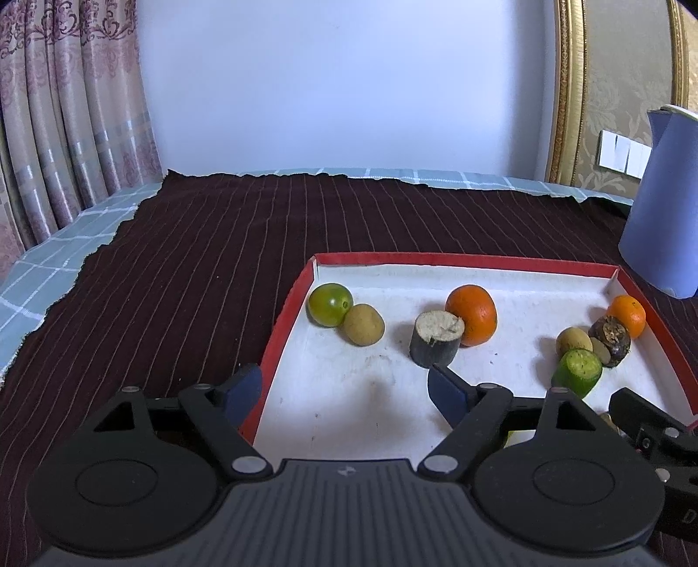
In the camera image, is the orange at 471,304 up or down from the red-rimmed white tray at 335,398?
up
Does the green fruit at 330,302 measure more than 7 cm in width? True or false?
false
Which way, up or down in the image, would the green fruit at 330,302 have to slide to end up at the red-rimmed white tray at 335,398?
down
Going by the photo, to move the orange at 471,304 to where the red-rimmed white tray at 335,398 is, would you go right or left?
left
